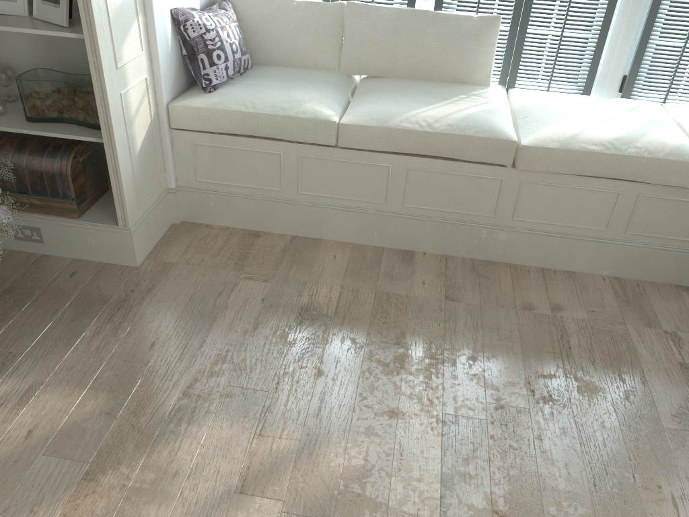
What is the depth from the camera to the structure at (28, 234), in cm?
266.2
